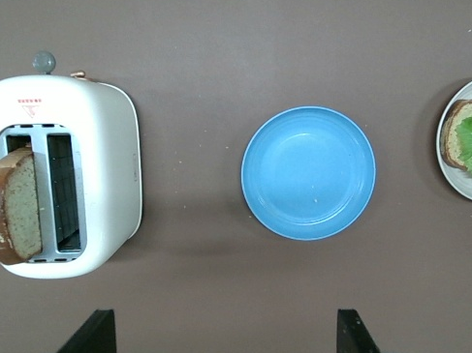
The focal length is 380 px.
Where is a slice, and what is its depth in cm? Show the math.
Pixel: (10, 209)
Edge pixels: (5, 157), (15, 263)
Apparent size = √((15 - 5)² + (263 - 157)²) = 106 px
Actual size ≈ 10.5 cm
Depth = focal length × actual size / apparent size = 380 × 10.5 / 106 = 37.6 cm
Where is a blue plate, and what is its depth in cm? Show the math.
Pixel: (309, 161)
Edge pixels: (241, 173), (375, 173)
Apparent size = 375 - 241 = 134 px
Actual size ≈ 19.8 cm
Depth = focal length × actual size / apparent size = 380 × 19.8 / 134 = 56.1 cm
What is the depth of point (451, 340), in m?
0.627
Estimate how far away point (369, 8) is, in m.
0.543
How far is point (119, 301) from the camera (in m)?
0.588
